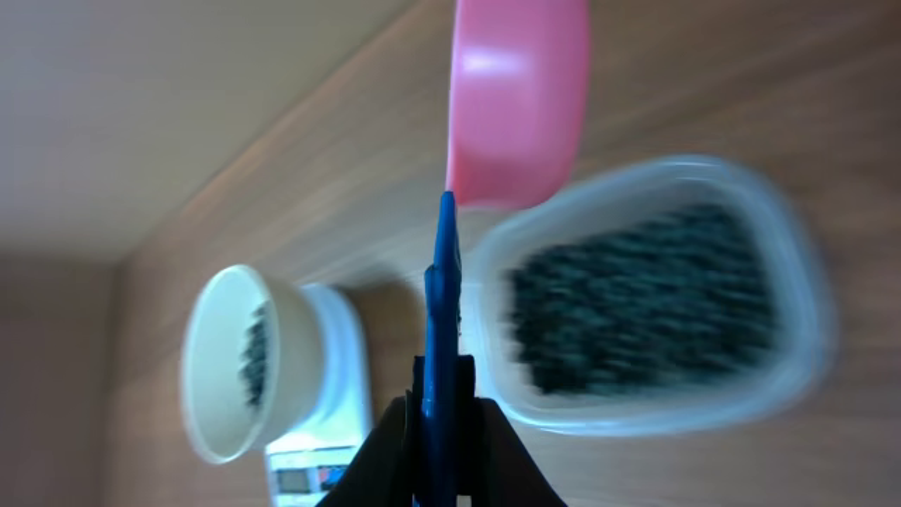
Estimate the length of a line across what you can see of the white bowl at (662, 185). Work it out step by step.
True span ≈ 12.7 cm
Edges: (601, 177), (682, 429)
Span in the image = √((682 − 601)² + (429 − 177)²) = 265 px
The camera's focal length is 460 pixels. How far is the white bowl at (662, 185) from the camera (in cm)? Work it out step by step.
Depth = focal length × true span ÷ span in the image = 460 × 12.7 ÷ 265 = 22.0 cm
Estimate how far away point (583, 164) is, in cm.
31.7
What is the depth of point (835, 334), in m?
0.218
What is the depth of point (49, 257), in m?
0.933
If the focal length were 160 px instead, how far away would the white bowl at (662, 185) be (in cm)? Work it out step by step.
Depth = focal length × true span ÷ span in the image = 160 × 12.7 ÷ 265 = 7.7 cm
